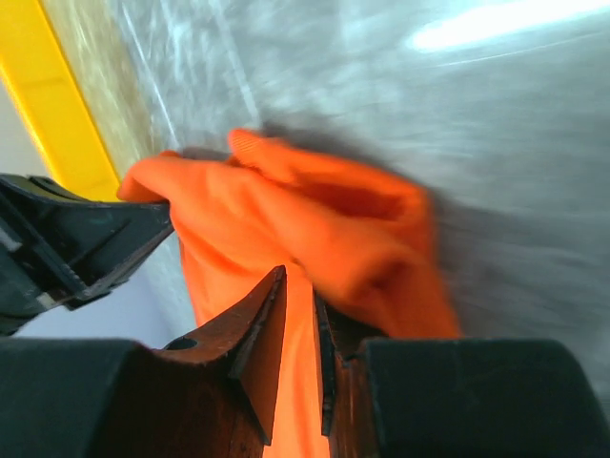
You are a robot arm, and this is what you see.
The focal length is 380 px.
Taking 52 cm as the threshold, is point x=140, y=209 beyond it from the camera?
nope
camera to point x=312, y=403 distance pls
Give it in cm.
17.6 cm
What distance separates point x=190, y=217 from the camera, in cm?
18.8 cm
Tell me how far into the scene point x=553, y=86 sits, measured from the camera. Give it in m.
0.066 m
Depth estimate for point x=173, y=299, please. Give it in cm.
53.6 cm
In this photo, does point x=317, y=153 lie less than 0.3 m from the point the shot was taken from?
yep
